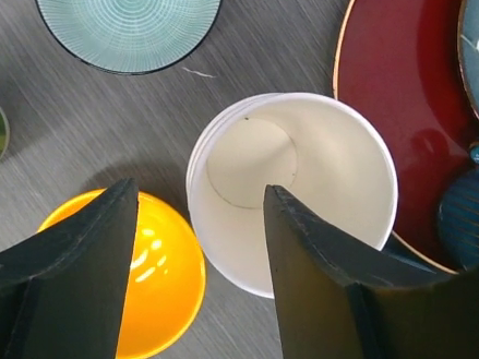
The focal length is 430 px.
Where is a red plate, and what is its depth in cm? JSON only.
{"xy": [395, 70], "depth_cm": 31.7}
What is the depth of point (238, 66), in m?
0.31
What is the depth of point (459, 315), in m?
0.04
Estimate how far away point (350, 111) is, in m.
0.18
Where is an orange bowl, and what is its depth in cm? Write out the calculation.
Pixel: (165, 292)
Opposite edges: (155, 354), (176, 212)
Size in pixels = √((176 − 155)² + (354 − 212)²) = 144 px
Actual size ≈ 9.1 cm
Distance = focal length × actual size ÷ size in pixels = 430 × 9.1 ÷ 144 = 27.2 cm
